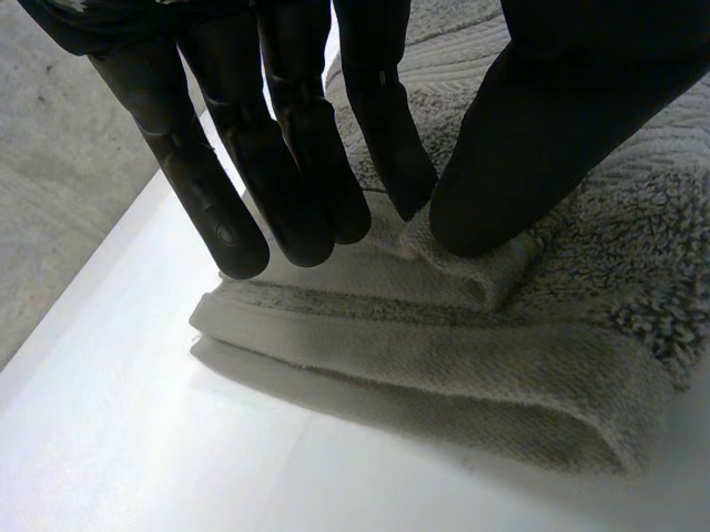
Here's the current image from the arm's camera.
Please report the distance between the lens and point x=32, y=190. 53.0 cm.
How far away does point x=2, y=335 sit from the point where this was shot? 51.8 cm.
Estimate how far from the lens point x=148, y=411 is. 21.6 cm.
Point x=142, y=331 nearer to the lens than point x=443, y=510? No.
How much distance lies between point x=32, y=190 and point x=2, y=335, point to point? 17.9 cm.
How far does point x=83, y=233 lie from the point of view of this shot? 56.8 cm.
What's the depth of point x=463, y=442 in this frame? 10.8 cm.
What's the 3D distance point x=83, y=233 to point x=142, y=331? 36.9 cm.
